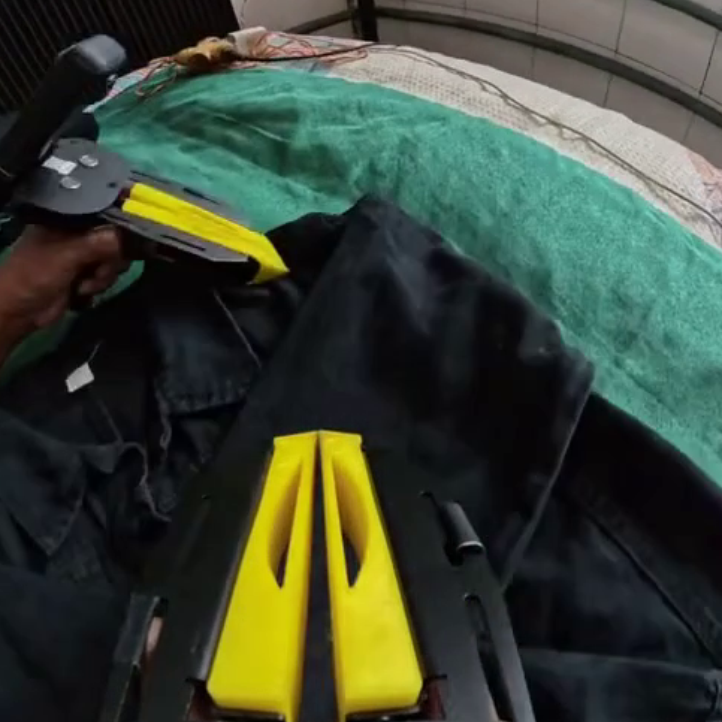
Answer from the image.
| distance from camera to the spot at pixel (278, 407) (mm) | 269 |
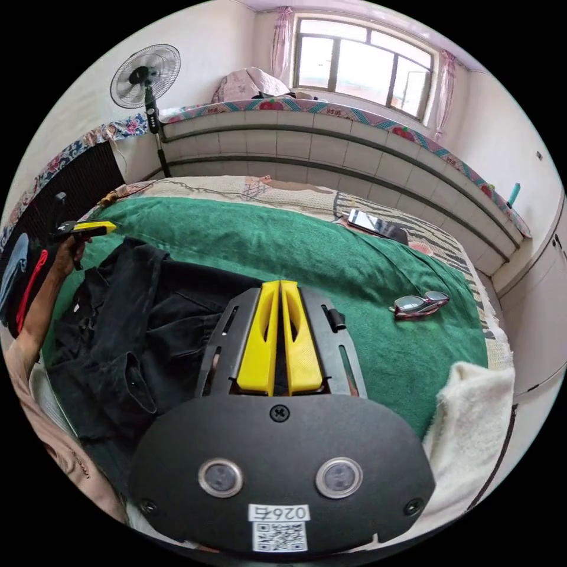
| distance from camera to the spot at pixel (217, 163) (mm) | 1140 |
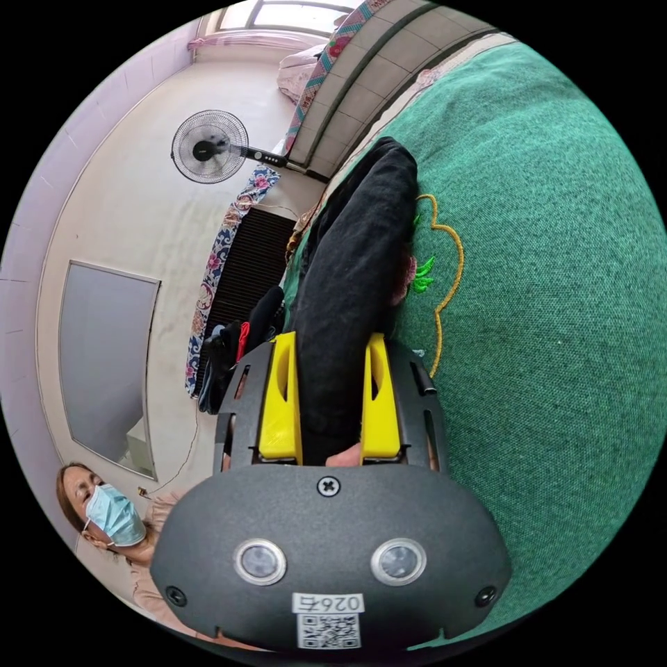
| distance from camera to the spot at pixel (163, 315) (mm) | 1153 |
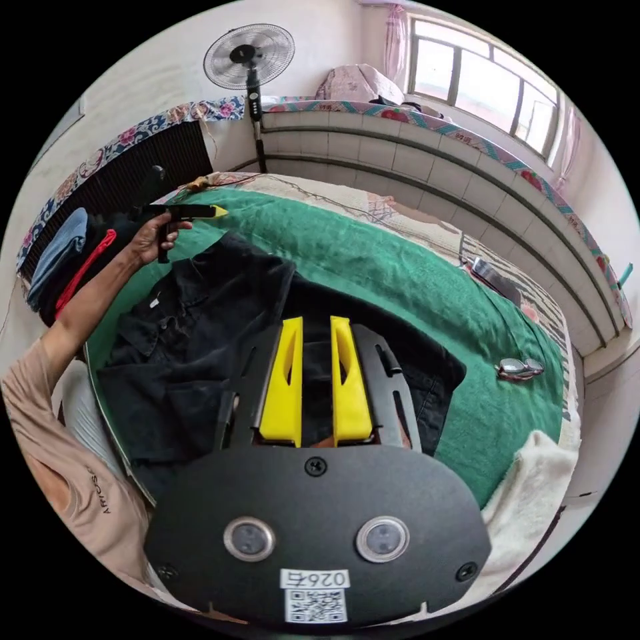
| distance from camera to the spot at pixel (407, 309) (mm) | 365 |
